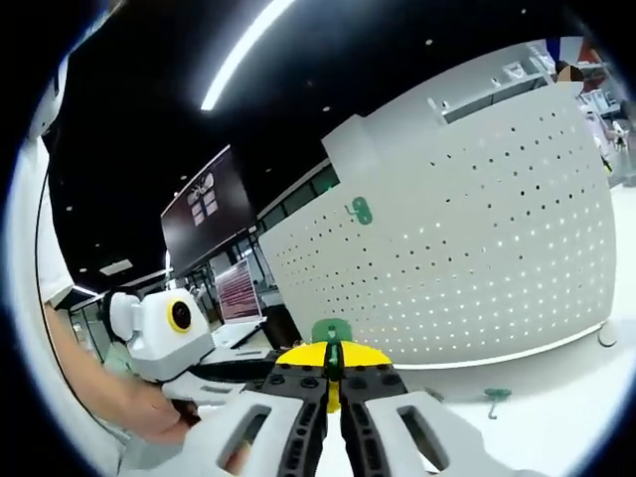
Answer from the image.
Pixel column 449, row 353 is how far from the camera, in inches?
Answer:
11.2in.
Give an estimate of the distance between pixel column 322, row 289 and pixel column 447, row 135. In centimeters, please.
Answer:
36.0cm.
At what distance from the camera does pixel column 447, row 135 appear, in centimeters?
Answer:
21.3cm.
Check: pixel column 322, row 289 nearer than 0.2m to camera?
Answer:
No.
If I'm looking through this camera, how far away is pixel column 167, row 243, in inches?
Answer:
32.5in.
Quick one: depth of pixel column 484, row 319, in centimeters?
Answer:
23.8cm.
